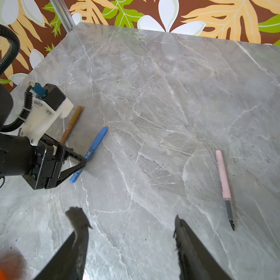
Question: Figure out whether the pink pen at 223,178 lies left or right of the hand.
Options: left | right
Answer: right

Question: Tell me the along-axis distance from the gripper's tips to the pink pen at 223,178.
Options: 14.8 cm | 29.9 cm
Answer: 14.8 cm

